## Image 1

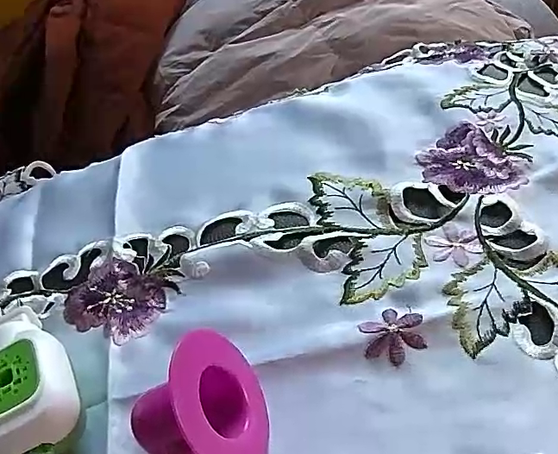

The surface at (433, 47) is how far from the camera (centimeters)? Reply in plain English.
Looking through the camera, the surface at (433, 47) is about 40.7 centimetres away.
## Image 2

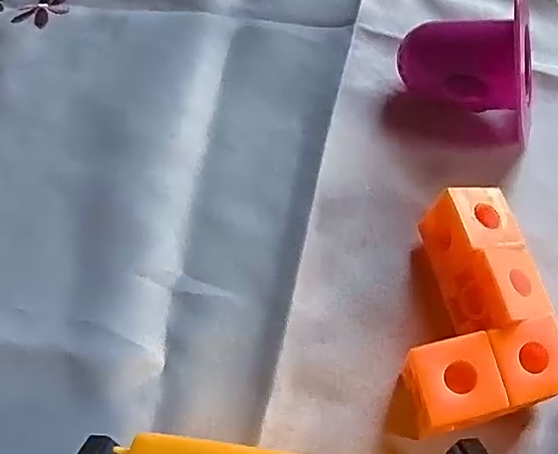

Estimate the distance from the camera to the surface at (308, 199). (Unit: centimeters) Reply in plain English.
From the viewpoint of this photo, the surface at (308, 199) is 15.4 centimetres away.
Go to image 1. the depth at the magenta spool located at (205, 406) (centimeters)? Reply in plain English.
The camera sees the magenta spool located at (205, 406) at a depth of 18.4 centimetres.
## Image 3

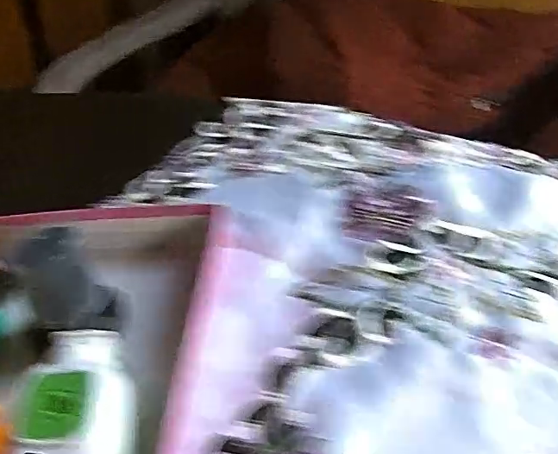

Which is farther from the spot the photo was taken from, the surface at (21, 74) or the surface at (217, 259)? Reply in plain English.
Between the surface at (217, 259) and the surface at (21, 74), the one that lies farther from the camera is the surface at (21, 74).
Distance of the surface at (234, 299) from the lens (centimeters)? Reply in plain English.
The surface at (234, 299) is at a depth of 29.5 centimetres.
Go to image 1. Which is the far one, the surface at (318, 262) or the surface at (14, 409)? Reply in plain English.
Of the surface at (318, 262) and the surface at (14, 409), the one with the larger depth is the surface at (318, 262).
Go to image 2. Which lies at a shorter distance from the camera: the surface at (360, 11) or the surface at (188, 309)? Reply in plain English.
Of the surface at (360, 11) and the surface at (188, 309), the one in front from the camera's view is the surface at (188, 309).
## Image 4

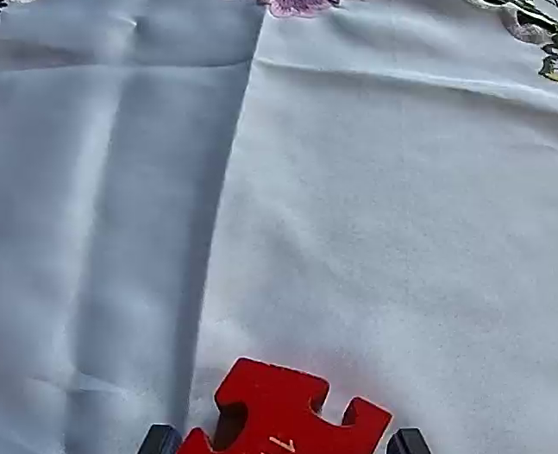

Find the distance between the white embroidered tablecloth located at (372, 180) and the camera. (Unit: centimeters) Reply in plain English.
The distance between the lens and the white embroidered tablecloth located at (372, 180) is 15.6 centimetres.
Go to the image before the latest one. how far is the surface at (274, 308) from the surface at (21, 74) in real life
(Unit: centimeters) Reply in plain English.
The 3D distance between the surface at (21, 74) and the surface at (274, 308) comes to 113.0 centimetres.
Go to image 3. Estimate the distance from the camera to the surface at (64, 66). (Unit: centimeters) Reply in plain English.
The camera depth at the surface at (64, 66) is 72.9 centimetres.
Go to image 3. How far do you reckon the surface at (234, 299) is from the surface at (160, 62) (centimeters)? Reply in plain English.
The distance from the surface at (234, 299) to the surface at (160, 62) is 74.1 centimetres.
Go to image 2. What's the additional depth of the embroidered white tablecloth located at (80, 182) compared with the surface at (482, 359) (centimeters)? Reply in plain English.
From the viewpoint, the embroidered white tablecloth located at (80, 182) is farther than the surface at (482, 359) by approximately 4.5 centimetres.
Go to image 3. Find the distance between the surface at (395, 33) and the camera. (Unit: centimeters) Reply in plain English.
Looking through the camera, the surface at (395, 33) is about 69.5 centimetres away.
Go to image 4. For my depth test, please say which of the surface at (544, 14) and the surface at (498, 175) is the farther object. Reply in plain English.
Given the surface at (544, 14) and the surface at (498, 175), the farther one from the lens is the surface at (544, 14).
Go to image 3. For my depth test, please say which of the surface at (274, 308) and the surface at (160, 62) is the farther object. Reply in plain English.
Of the surface at (274, 308) and the surface at (160, 62), the more remote from the camera is the surface at (160, 62).
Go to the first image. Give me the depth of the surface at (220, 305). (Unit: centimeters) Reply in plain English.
The distance between the camera and the surface at (220, 305) comes out to 24.6 centimetres.
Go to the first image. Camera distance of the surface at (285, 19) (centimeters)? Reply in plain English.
Looking through the camera, the surface at (285, 19) is about 46.6 centimetres away.
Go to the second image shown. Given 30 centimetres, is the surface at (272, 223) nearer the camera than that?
yes
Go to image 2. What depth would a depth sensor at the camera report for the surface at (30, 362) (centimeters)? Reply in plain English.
The depth of the surface at (30, 362) is 12.8 centimetres.
